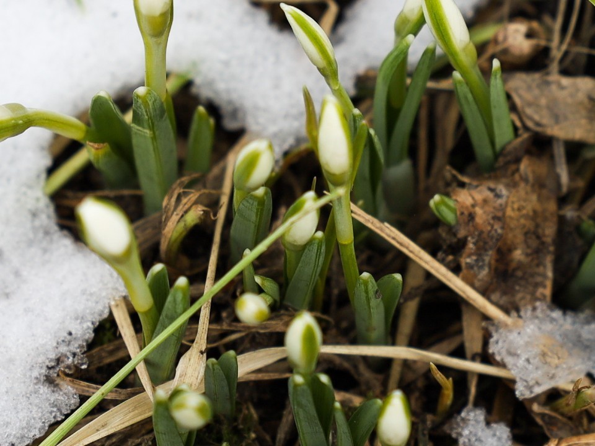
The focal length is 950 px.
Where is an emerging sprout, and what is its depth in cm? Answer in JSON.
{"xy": [334, 143], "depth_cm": 18.8}
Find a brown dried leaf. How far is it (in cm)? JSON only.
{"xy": [510, 233], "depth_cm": 24.2}
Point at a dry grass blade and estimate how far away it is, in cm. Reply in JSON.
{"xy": [198, 349], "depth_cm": 21.5}
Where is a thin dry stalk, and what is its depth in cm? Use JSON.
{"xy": [431, 266], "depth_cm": 23.4}
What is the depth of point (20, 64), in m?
0.258
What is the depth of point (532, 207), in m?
0.246
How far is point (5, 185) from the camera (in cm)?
24.6
